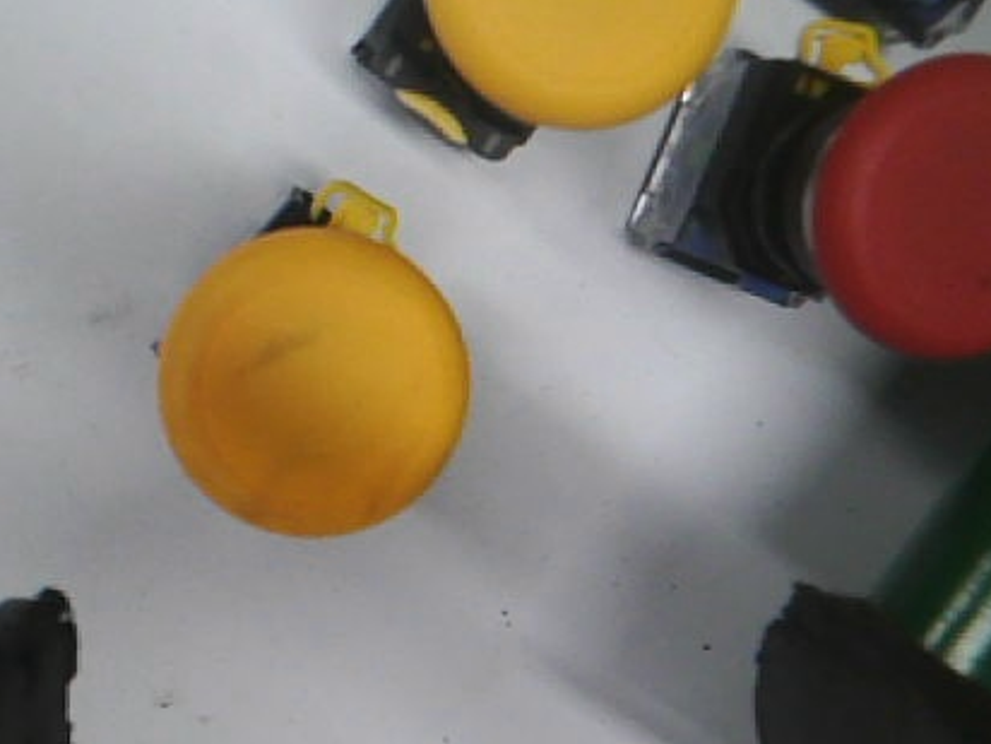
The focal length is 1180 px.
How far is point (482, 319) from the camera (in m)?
0.22
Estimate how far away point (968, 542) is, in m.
0.17
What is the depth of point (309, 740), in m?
0.23
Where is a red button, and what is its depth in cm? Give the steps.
Pixel: (960, 179)
Edges: (958, 56), (958, 357)
Span in pixels = 357 − 56 = 301 px
Physical span ≈ 3.7 cm
Distance = focal length × physical span / span in pixels = 1180 × 3.7 / 301 = 14.5 cm
